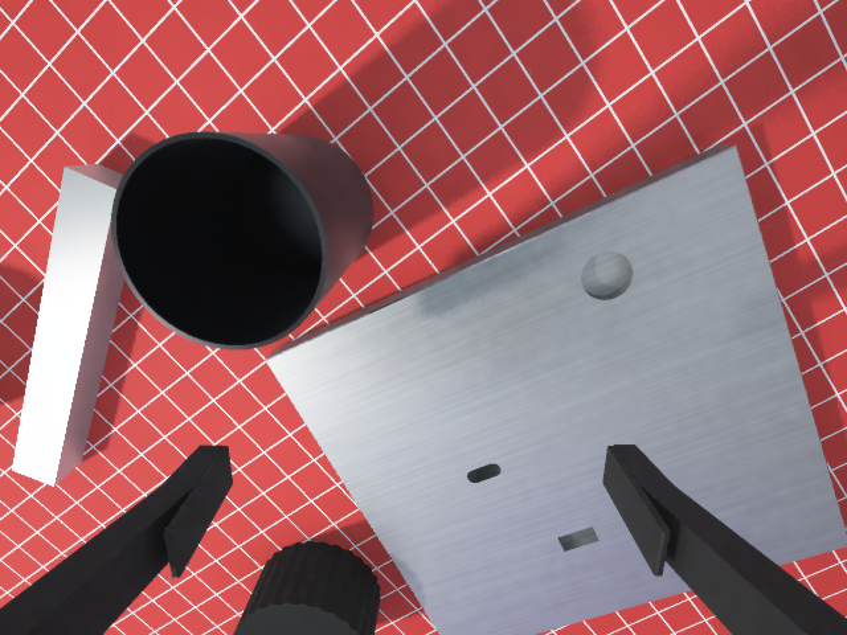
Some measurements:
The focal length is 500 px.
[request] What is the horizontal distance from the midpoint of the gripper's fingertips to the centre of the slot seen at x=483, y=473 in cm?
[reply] 4.4 cm
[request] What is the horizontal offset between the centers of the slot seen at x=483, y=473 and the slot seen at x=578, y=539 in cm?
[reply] 4.9 cm
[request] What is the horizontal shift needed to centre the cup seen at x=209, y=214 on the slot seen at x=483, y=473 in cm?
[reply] 11.9 cm
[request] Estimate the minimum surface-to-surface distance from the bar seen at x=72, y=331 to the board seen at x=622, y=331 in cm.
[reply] 6.1 cm
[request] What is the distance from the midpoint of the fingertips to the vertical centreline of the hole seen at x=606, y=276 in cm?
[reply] 7.1 cm
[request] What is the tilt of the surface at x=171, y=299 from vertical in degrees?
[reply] 0 degrees
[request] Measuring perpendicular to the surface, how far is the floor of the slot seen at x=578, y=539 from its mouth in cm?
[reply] 0.4 cm
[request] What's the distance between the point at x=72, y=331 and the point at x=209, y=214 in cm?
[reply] 7.4 cm
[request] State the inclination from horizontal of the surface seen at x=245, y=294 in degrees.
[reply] 90 degrees
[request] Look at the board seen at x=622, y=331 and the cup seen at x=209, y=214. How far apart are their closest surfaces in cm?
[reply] 1.6 cm
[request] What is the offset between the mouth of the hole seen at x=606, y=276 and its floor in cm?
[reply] 0.5 cm
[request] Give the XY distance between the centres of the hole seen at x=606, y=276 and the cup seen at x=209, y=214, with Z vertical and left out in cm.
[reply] 10.5 cm
